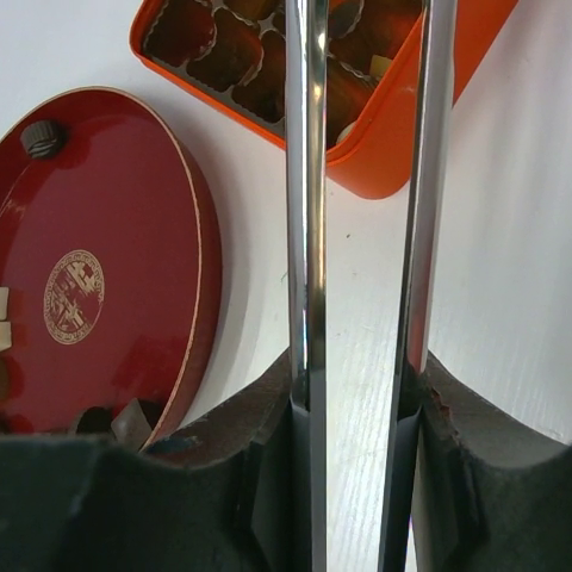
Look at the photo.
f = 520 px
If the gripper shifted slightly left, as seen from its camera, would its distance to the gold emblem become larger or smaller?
smaller
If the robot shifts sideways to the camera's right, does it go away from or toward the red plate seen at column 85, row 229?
away from
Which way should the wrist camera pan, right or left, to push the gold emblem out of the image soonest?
right
